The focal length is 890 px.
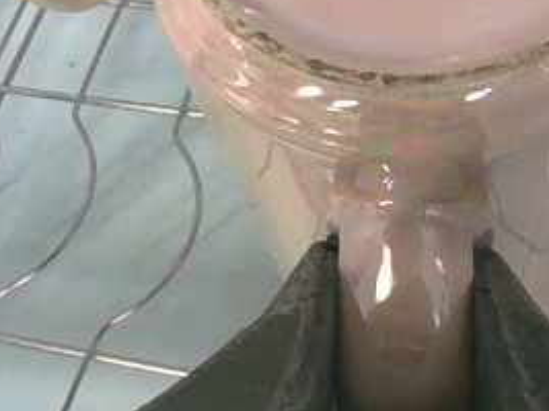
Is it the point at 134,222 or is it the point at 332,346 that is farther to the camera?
the point at 134,222

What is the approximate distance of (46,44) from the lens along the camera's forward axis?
1.238 feet

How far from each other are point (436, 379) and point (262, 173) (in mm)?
44

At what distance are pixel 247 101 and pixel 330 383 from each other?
41 millimetres

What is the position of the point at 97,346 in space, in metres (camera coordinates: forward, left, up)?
(0.310, 0.057, -0.047)

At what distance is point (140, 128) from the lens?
351 millimetres

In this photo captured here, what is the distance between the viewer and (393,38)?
12.0cm

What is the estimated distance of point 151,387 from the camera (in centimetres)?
30.2

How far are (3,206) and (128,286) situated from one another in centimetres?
6.6

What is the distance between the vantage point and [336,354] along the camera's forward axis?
11.6cm

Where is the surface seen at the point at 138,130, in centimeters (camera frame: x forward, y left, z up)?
(35.0, 5.0, 2.9)

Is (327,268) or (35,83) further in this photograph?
(35,83)

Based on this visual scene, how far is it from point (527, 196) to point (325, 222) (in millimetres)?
31

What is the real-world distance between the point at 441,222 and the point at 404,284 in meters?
0.011

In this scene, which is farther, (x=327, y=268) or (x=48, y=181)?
(x=48, y=181)

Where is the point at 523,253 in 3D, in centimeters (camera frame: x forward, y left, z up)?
(14.2, -4.1, -0.8)

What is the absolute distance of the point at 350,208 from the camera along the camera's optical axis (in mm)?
122

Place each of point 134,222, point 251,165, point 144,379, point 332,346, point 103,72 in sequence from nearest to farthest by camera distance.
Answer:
point 332,346, point 251,165, point 144,379, point 134,222, point 103,72

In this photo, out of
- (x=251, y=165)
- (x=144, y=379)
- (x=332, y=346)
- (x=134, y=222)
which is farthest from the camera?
(x=134, y=222)

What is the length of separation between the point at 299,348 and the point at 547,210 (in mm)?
55

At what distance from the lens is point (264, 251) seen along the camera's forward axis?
31.1 cm

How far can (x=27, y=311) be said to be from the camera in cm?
32.9

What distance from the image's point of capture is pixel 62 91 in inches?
14.31
